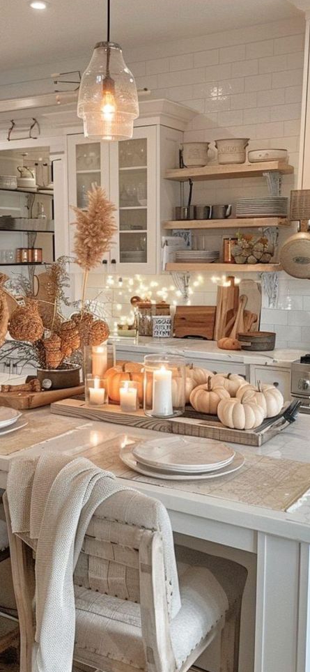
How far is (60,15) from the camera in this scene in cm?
385

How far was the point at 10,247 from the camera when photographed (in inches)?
226

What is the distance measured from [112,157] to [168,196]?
0.47m

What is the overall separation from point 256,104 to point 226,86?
0.82 feet

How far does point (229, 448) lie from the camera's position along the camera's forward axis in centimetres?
177

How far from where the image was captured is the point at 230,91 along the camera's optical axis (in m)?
4.23

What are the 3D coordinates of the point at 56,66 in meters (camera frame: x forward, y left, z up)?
(4.91, 0.74, 2.02)

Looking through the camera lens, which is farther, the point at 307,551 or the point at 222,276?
the point at 222,276

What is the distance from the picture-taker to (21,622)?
5.23 feet

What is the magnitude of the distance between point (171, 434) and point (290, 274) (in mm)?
2117

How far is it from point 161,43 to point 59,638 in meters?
3.99

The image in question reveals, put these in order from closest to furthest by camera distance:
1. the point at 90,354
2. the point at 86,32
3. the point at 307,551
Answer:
the point at 307,551 < the point at 90,354 < the point at 86,32

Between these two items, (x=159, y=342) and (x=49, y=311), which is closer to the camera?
(x=49, y=311)

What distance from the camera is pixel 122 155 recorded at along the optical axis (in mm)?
4416

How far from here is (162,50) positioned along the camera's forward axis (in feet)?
14.6

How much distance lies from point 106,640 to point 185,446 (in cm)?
53

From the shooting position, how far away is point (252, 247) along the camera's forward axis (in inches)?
159

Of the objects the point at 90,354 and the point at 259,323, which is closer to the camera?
the point at 90,354

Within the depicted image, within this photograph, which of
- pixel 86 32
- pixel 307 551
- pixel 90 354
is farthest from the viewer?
pixel 86 32

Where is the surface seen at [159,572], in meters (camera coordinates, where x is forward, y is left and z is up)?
(1.30, -0.01, -0.47)

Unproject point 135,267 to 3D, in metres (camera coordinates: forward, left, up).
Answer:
(4.45, 0.13, 0.46)

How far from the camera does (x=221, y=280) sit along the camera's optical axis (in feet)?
14.6

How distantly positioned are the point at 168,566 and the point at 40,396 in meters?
1.11
